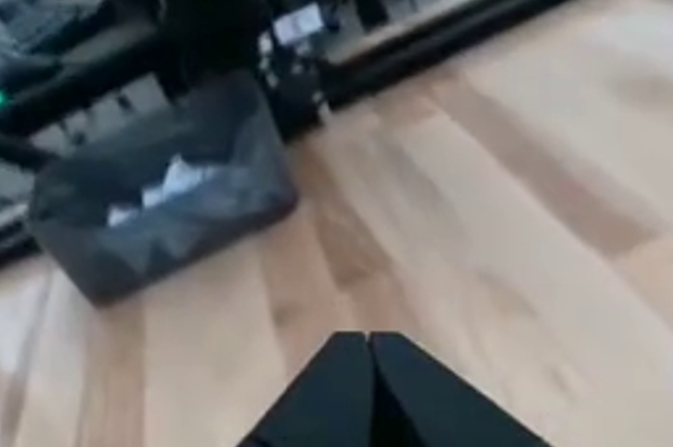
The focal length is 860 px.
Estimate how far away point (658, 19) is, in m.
0.659
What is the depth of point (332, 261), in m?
0.557
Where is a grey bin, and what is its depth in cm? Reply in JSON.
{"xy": [208, 132], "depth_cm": 72.9}
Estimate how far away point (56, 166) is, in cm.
70.4
